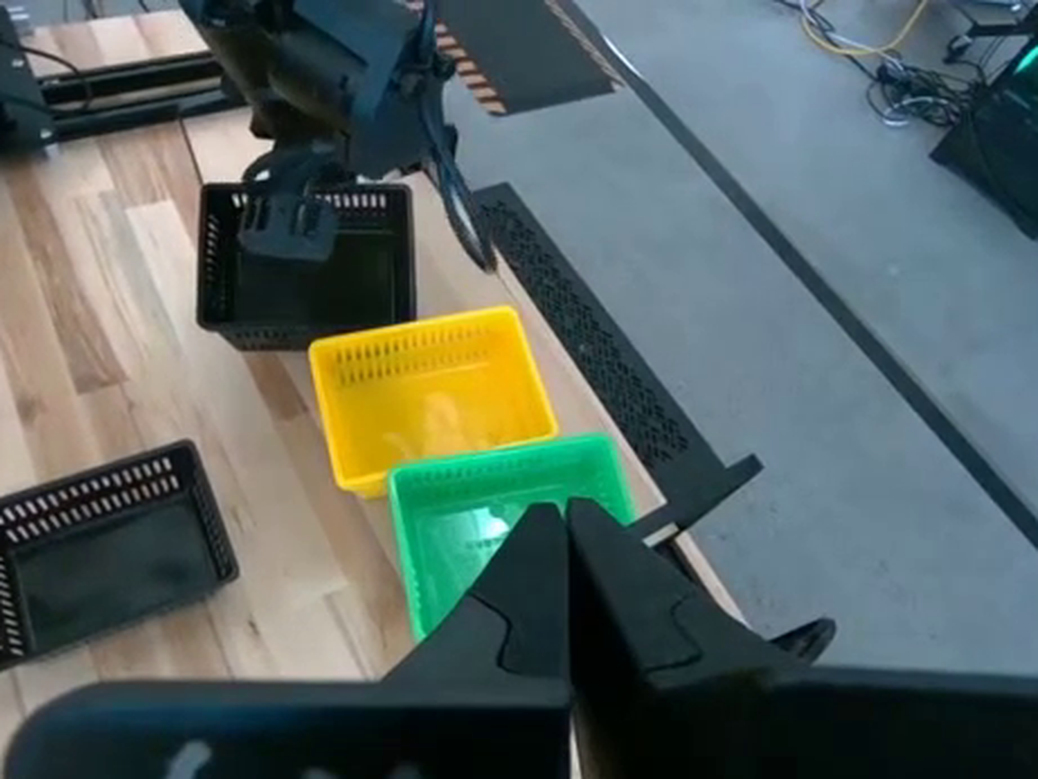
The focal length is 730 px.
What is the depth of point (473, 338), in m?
0.571
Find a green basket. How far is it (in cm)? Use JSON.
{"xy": [460, 496], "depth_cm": 52.4}
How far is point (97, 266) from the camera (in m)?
0.653
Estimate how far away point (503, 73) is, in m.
2.316
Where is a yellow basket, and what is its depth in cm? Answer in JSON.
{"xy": [431, 383], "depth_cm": 58.3}
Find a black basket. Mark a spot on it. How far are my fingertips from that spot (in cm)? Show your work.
Where the fingertips would meet: at (554, 535), depth ≈ 10.9 cm
Black basket: at (95, 550), depth ≈ 52.6 cm
Ahead = object depth - fingertip depth = 52.6 - 10.9 = 41.7 cm
Right of the fingertips ≈ -29.1 cm
Down from the fingertips ≈ 8.3 cm
Total distance = √(ahead² + right² + down²) = √(41.7² + (-29.1)² + 8.3²) = 51.5 cm
